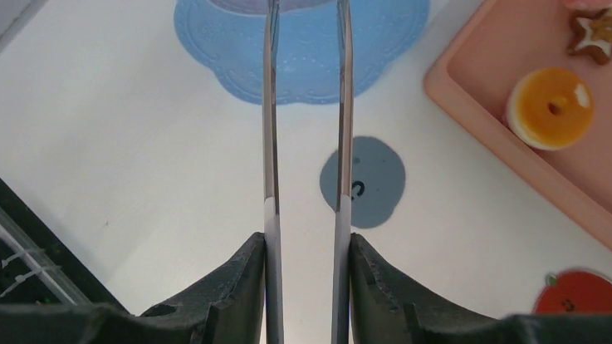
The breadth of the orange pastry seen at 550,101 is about sixty-eight millimetres.
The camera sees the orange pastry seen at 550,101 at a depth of two hundred ninety-six millimetres.
